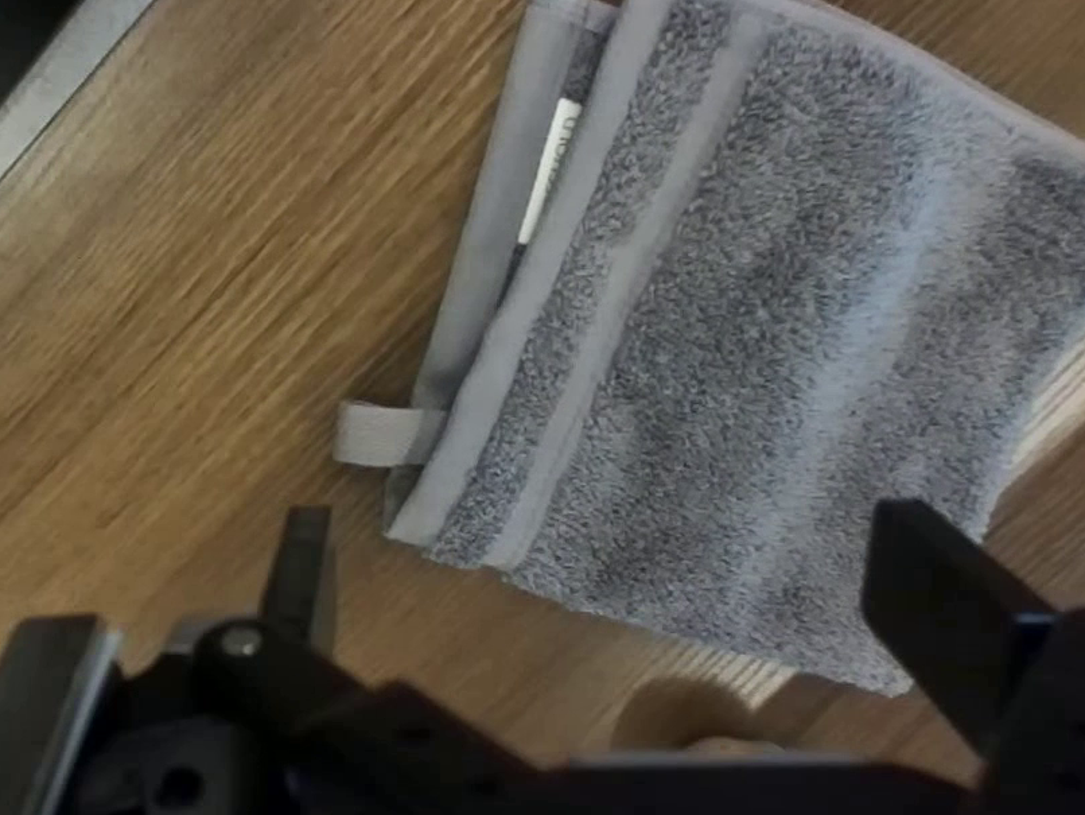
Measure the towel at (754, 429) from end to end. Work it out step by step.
Physical span: about 18.4 cm
Edge pixels: (664, 634), (923, 51)
Span in the image = sqrt((923 - 664)^2 + (634 - 51)^2) = 638 px
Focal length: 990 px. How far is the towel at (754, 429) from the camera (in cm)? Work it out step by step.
Distance = focal length * physical span / span in the image = 990 * 18.4 / 638 = 28.6 cm
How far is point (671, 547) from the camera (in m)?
0.298
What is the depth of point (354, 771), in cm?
8.6
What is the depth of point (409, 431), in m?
0.283
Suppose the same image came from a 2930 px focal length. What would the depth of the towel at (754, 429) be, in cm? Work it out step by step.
Distance = focal length * physical span / span in the image = 2930 * 18.4 / 638 = 84.5 cm
